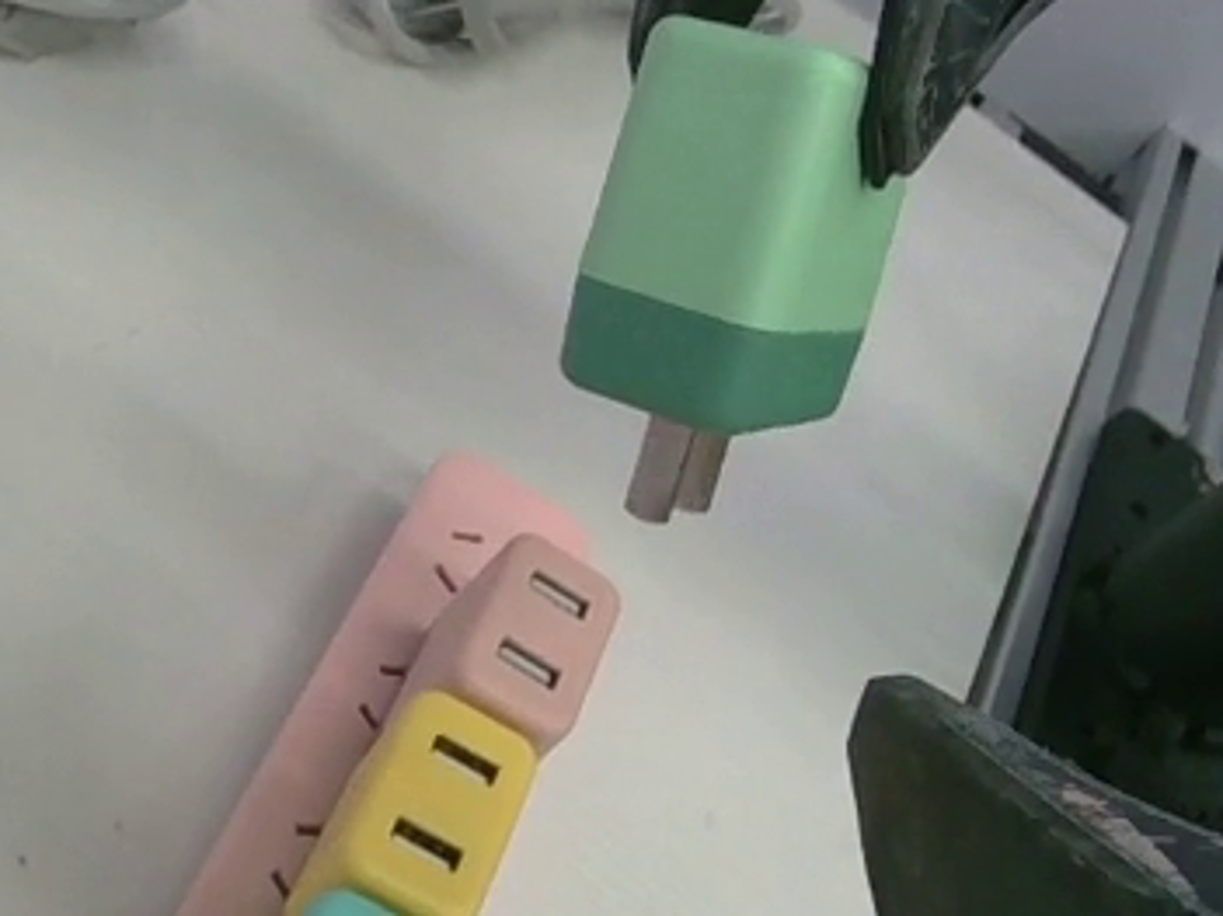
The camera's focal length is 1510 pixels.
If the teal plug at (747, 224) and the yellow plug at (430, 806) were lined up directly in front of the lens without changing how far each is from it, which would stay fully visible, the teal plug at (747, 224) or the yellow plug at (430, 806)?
the teal plug

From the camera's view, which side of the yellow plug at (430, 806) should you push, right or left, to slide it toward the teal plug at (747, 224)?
left

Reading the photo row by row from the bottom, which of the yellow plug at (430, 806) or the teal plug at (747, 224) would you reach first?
the yellow plug

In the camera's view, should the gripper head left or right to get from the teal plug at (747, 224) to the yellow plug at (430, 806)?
left

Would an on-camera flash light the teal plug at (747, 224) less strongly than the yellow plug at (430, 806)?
no

